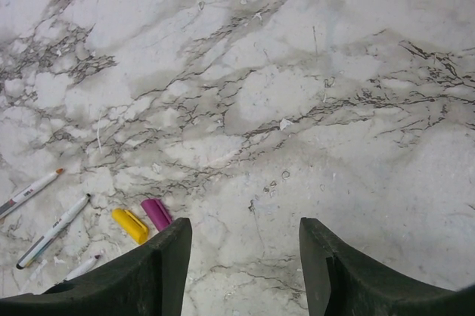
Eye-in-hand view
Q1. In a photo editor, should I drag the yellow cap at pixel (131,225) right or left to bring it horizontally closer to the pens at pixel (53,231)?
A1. left

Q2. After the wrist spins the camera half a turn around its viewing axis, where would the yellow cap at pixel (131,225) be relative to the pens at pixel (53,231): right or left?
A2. left

